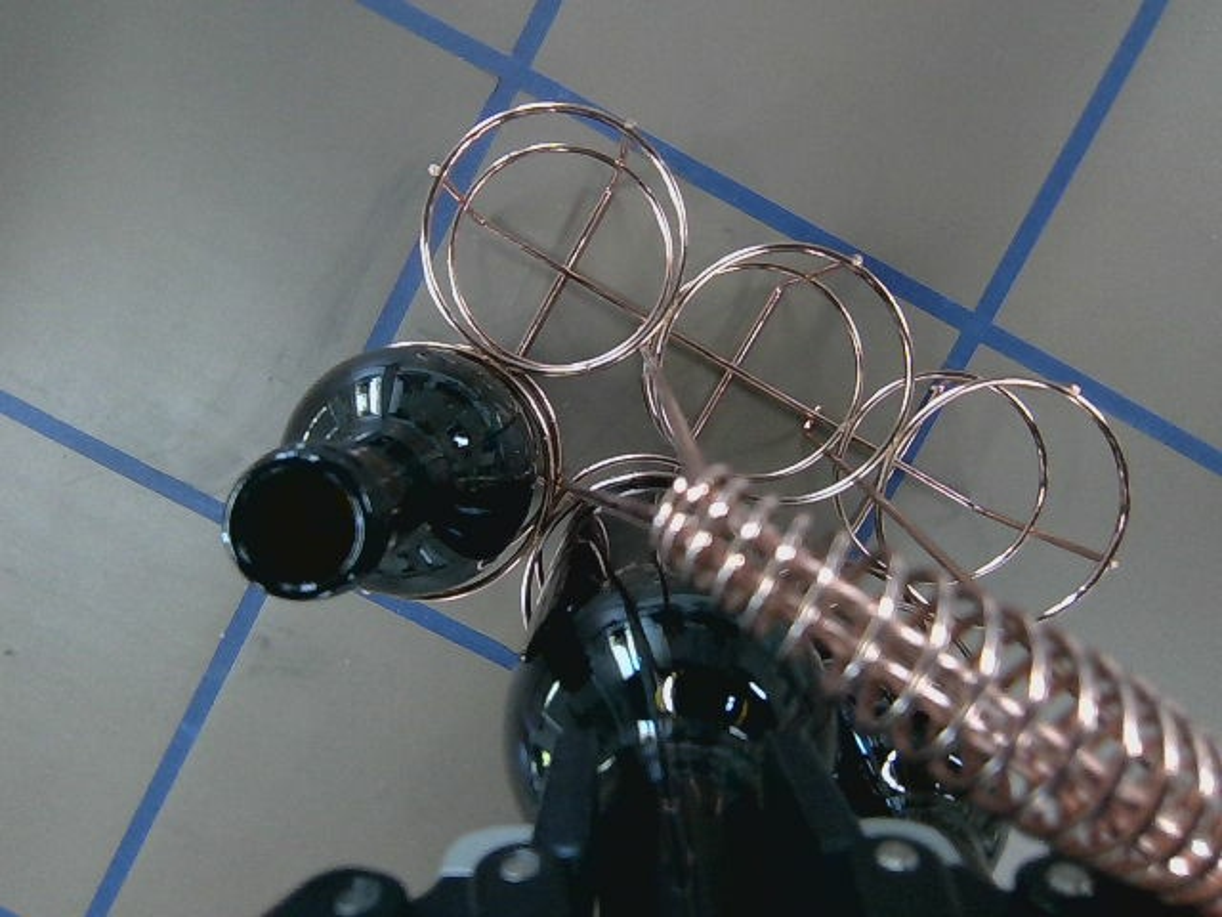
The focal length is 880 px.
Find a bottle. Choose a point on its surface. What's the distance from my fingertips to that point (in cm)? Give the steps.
Where the fingertips would meet: pixel (682, 784), depth ≈ 16.0 cm
Bottle: pixel (405, 486), depth ≈ 18.3 cm
Forward = object depth − fingertip depth = 18.3 − 16.0 = 2.3 cm
Right of the fingertips ≈ -5.6 cm
Down from the fingertips ≈ -5.3 cm
Distance = √(forward² + right² + down²) = √(2.3² + (-5.6)² + (-5.3)²) = 8.0 cm
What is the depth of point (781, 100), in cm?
38.8
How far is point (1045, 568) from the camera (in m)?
0.41
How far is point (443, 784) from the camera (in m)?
0.43
